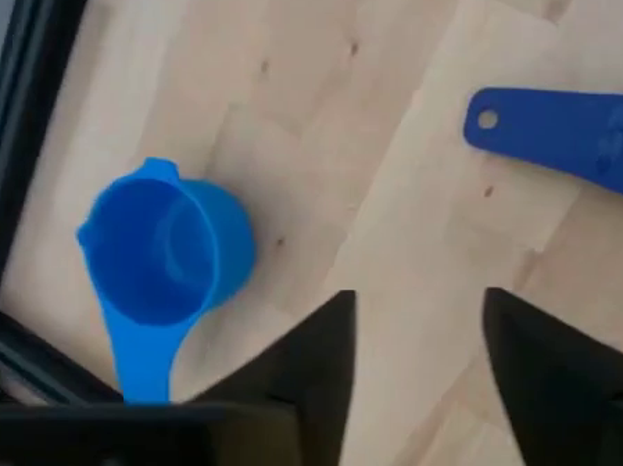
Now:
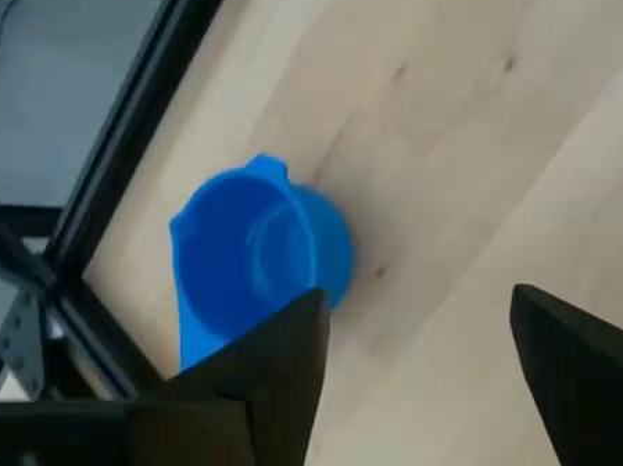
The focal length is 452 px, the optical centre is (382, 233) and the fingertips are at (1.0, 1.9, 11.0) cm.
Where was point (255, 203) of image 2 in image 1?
[156, 202]
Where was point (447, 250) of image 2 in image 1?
[331, 212]
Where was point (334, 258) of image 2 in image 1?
[238, 241]
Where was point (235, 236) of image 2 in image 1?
[143, 236]
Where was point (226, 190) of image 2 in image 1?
[125, 196]
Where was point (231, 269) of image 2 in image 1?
[145, 267]
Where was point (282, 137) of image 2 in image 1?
[169, 138]
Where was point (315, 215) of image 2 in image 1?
[212, 206]
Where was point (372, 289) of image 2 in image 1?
[276, 259]
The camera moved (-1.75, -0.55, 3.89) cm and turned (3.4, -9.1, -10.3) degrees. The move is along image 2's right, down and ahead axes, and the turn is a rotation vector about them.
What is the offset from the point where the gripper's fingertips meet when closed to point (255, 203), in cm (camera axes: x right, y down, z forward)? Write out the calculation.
Match in image 1: (156, 202)
Lens distortion: small, but there's too little parallax to triangulate reliably
Depth by eye ≈ 22.4 cm
Right of the camera = (x − centre x) × depth ÷ focal length = (255 − 382) × 22.4 ÷ 452 = -6.3 cm
Down from the camera = (y − centre y) × depth ÷ focal length = (203 − 233) × 22.4 ÷ 452 = -1.5 cm
Offset = (right, down, depth) − fingertips = (-6.3, -1.5, 22.4) − (1.0, 1.9, 11.0) = (-7.3, -3.4, 11.4) cm
If I closed now, would that point be between the fingertips? no
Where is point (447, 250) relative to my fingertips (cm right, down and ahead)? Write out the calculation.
Match in image 1: (331, 212)
Lens distortion: small
Corrected for the turn = (331, 212) rotated by (-3.4, 9.1, 10.3) degrees = (405, 236)
Shift in x = 405 − 447 = -42 px
Pixels from centre = 405 − 382 = 23 px
Depth = (focal length × move right − pixels from centre × move ahead) ÷ shift = (452 × (-1.75) − 23 × 3.89) ÷ (-42) = (-791 − 89.47) ÷ (-42) = -880.47 ÷ (-42) = 21.0 cm
Right of the camera = (x − centre x) × depth ÷ focal length = (447 − 382) × 21.0 ÷ 452 = 3.0 cm
Down from the camera = (y − centre y) × depth ÷ focal length = (250 − 233) × 21.0 ÷ 452 = 0.8 cm
Offset = (right, down, depth) − fingertips = (3.0, 0.8, 21.0) − (1.0, 1.9, 11.0) = (2.0, -1.1, 10.0) cm
If I closed now, would that point be between the fingertips? no
